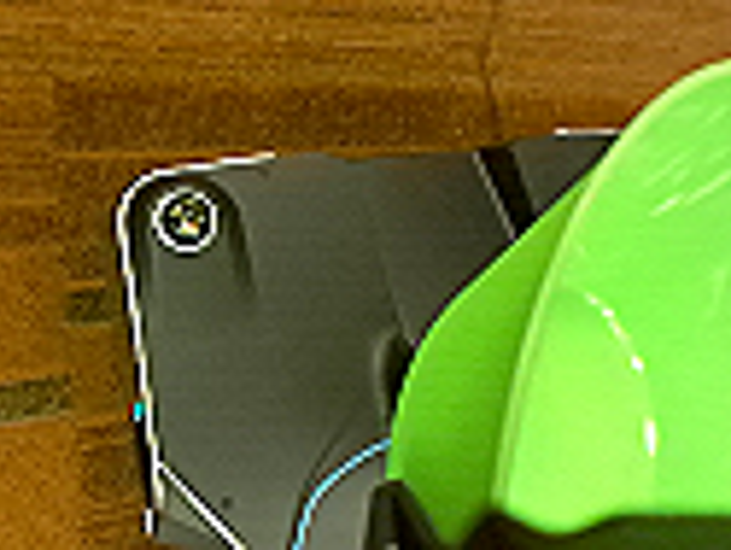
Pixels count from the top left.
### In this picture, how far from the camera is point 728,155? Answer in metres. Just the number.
0.169

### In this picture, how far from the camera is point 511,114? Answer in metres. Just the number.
0.984

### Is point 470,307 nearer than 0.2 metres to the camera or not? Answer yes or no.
yes

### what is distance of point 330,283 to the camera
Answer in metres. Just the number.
0.475

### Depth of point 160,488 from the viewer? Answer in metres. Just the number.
0.387

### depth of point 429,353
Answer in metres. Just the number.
0.149

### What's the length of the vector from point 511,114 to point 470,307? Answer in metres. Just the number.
0.926

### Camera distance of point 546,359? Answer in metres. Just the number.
0.173

